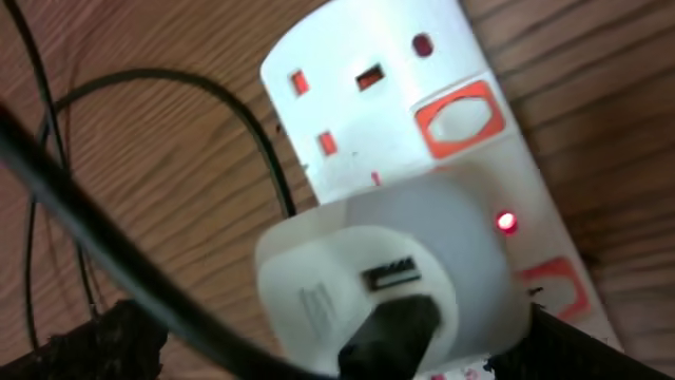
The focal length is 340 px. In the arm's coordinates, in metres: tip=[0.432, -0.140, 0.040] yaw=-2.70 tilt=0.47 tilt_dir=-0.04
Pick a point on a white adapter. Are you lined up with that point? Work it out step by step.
White adapter: pixel (358, 253)
Where the gripper would land: (333, 314)
Gap right in the image: about 0.010 m
Gap up in the image: about 0.023 m
Image right, in the arm's axes = (cos(yaw), sin(yaw)) = (cos(-2.70), sin(-2.70)) = (-0.904, -0.427)
Image up, in the arm's axes = (-sin(yaw), cos(yaw)) = (0.427, -0.904)
Move = gap right * image right + gap up * image up = 0.010 * (-0.904, -0.427) + 0.023 * (0.427, -0.904) = (0.001, -0.025) m
Target = tip + move = (0.432, -0.140) + (0.001, -0.025) = (0.433, -0.165) m
Distance to move = sqrt(0.001^2 + (-0.025)^2) = 0.025 m
Lined up (within 0.02 m)? 0.025 >= 0.02, so no
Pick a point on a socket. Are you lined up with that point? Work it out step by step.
Socket: pixel (370, 95)
Where the gripper would land: (333, 314)
Gap right in the image: about 0.000 m
Gap up in the image: about 0.060 m
Image right, in the arm's axes = (cos(yaw), sin(yaw)) = (cos(-2.70), sin(-2.70)) = (-0.904, -0.427)
Image up, in the arm's axes = (-sin(yaw), cos(yaw)) = (0.427, -0.904)
Move = gap right * image right + gap up * image up = 0.000 * (-0.904, -0.427) + 0.060 * (0.427, -0.904) = (0.026, -0.054) m
Target = tip + move = (0.432, -0.140) + (0.026, -0.054) = (0.458, -0.194) m
Distance to move = sqrt(0.026^2 + (-0.054)^2) = 0.060 m
Lined up (within 0.02 m)? 0.060 >= 0.02, so no
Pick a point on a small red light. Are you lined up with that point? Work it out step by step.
Small red light: pixel (507, 221)
Where the gripper would land: (333, 314)
Gap right in the image: about 0.041 m
Gap up in the image: about 0.026 m
Image right, in the arm's axes = (cos(yaw), sin(yaw)) = (cos(-2.70), sin(-2.70)) = (-0.904, -0.427)
Image up, in the arm's axes = (-sin(yaw), cos(yaw)) = (0.427, -0.904)
Move = gap right * image right + gap up * image up = 0.041 * (-0.904, -0.427) + 0.026 * (0.427, -0.904) = (-0.026, -0.041) m
Target = tip + move = (0.432, -0.140) + (-0.026, -0.041) = (0.406, -0.181) m
Distance to move = sqrt((-0.026)^2 + (-0.041)^2) = 0.049 m
Lined up (within 0.02 m)? 0.049 >= 0.02, so no
